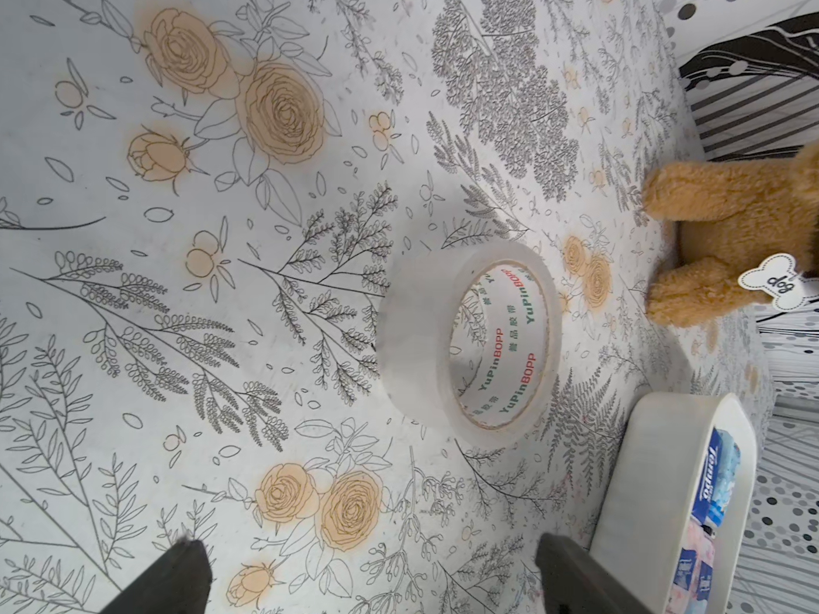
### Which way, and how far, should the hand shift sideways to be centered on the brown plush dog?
30.8 cm right

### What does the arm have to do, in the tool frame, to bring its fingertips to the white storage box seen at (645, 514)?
23.0 cm right; 18.5 cm down; 16.4 cm forward

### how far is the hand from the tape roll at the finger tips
18.4 cm

